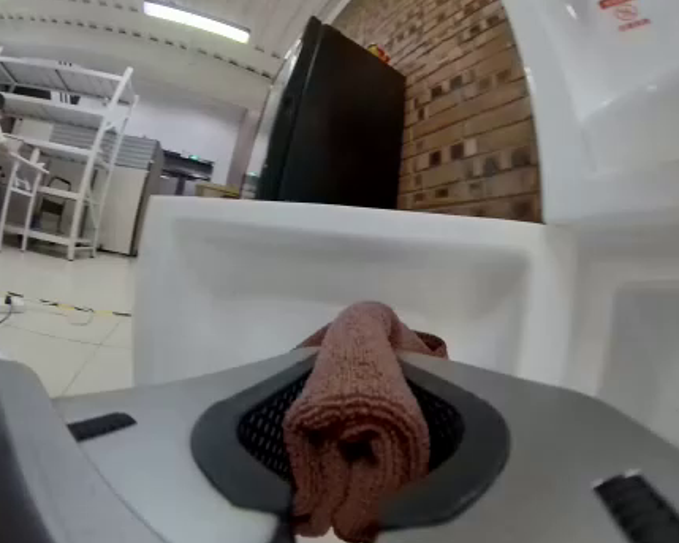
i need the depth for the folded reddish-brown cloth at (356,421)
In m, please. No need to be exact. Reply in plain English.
0.06 metres, roughly.
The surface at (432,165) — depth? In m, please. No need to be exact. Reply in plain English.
The depth is 0.61 metres.
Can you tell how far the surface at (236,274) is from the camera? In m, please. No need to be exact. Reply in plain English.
Somewhere near 0.18 metres.
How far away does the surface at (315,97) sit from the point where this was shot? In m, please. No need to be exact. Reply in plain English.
Roughly 0.50 metres from the viewpoint.
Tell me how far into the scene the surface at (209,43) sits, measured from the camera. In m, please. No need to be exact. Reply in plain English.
Close to 1.81 metres.
